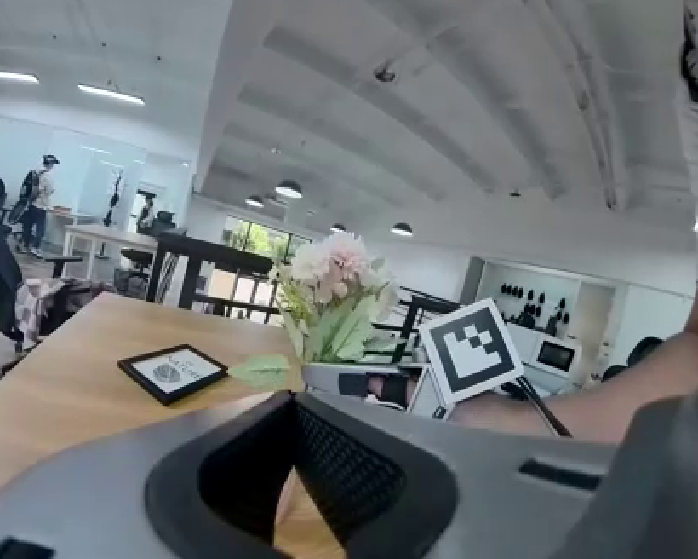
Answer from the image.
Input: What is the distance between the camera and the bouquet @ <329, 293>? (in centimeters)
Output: About 27.5 cm.
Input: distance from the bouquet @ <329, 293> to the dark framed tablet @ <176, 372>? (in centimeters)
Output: They're about 39.1 cm apart.
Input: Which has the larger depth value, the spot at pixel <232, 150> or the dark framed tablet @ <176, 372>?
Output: It's the spot at pixel <232, 150>.
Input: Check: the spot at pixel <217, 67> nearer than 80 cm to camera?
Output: No
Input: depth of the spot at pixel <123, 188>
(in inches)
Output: 135.0 in or so.
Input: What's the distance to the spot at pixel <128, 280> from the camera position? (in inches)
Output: I'd say 95.4 in.
